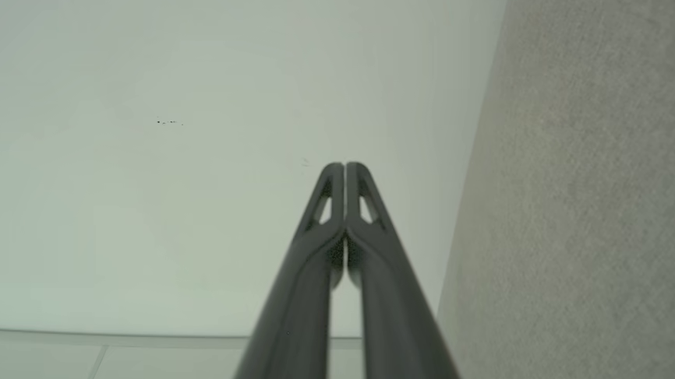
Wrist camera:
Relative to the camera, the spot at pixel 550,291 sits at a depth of 0.230 m.
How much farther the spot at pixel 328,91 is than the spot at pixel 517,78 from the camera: 0.368 m.
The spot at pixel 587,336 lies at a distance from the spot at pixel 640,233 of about 0.069 m.
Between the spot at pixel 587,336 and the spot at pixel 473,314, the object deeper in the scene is the spot at pixel 473,314.
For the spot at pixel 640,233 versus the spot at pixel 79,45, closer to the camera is the spot at pixel 640,233.
